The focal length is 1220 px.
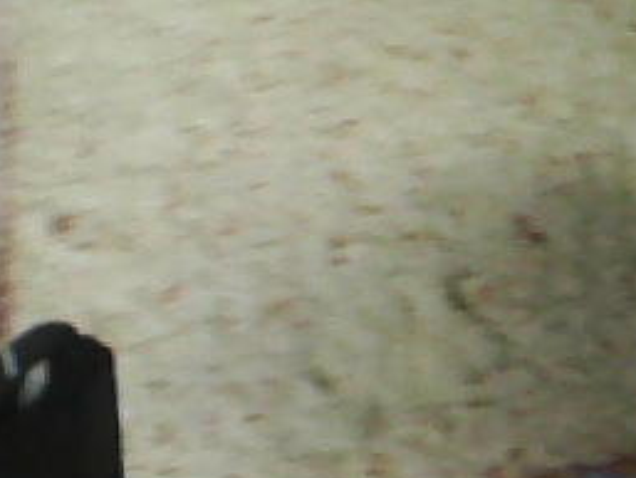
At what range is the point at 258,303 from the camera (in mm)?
233

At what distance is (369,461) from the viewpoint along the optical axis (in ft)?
0.748

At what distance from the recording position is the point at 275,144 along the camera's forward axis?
235 millimetres

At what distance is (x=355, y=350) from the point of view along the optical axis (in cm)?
23.0

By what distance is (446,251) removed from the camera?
0.228 meters

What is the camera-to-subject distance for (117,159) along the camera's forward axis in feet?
0.799

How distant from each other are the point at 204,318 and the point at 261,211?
0.022m

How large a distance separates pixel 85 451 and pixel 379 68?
0.133 m

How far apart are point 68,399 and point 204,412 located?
125 mm

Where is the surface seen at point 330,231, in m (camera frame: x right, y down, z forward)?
(0.002, -0.001, 0.232)

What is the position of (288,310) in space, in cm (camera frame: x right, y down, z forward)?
(-0.5, 1.3, 23.2)

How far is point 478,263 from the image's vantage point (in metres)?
0.226

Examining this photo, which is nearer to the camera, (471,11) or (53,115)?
(471,11)

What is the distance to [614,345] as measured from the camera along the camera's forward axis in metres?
0.222

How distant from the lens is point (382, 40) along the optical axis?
0.232 meters

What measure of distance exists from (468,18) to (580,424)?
0.077m

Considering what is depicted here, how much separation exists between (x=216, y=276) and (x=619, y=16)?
9.1cm

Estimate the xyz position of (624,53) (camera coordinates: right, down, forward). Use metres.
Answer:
(0.058, -0.035, 0.224)

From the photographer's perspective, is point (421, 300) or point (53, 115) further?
point (53, 115)

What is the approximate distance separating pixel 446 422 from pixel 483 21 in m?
0.074
